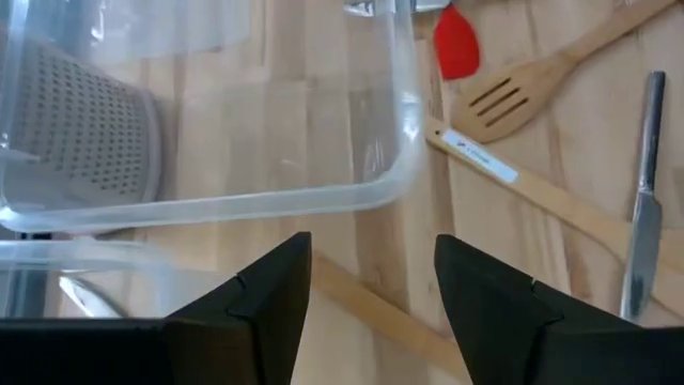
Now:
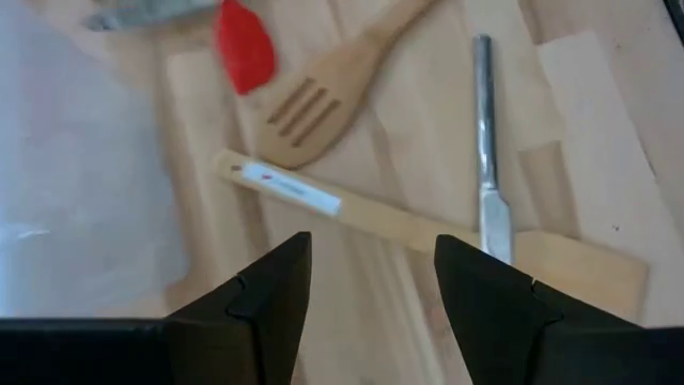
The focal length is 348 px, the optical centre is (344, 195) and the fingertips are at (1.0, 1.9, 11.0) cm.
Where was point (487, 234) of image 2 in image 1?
[638, 225]
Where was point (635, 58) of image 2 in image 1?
out of view
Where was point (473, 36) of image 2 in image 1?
[650, 71]
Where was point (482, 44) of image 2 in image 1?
[657, 78]
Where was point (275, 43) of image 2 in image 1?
[481, 48]
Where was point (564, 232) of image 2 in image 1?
out of view
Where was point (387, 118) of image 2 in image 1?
[562, 119]
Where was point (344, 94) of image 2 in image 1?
[534, 95]
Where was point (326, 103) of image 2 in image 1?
[518, 99]
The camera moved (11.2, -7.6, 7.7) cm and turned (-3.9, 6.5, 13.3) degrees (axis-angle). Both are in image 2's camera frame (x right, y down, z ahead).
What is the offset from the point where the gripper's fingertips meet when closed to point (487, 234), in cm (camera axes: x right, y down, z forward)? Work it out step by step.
Match in image 1: (638, 225)
Lens distortion: small
Corrected for the turn = (638, 225) rotated by (3.9, -6.5, -13.3) degrees = (573, 141)
Disparity in y = 141 − 234 = -93 px
Pixels from centre = 141 − 195 = -54 px
Depth = (focal length × move down − pixels from centre × move ahead) / disparity = (348 × (-7.6) − (-54) × 7.7) / (-93) = (-2644.8 − (-415.8)) / (-93) = -2229 / (-93) = 24.0 cm
Right of the camera = (x − centre x) × depth / focal length = (487 − 344) × 24.0 / 348 = 9.9 cm
Down from the camera = (y − centre y) × depth / focal length = (234 − 195) × 24.0 / 348 = 2.7 cm
From the fingertips = (right, down, depth) − fingertips = (9.9, 2.7, 24.0) − (1.0, 1.9, 11.0) = (8.9, 0.8, 13.0) cm
Between the fingers? no
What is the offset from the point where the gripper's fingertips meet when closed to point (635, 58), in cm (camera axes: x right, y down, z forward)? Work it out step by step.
Match in image 1: out of view, so can't triangulate
Estimated depth ≈ 24.7 cm
Right of the camera ≈ 21.0 cm
Down from the camera ≈ -9.9 cm
From the fingertips = (right, down, depth) − fingertips = (21.0, -9.9, 24.7) − (1.0, 1.9, 11.0) = (20.0, -11.8, 13.7) cm
Between the fingers? no
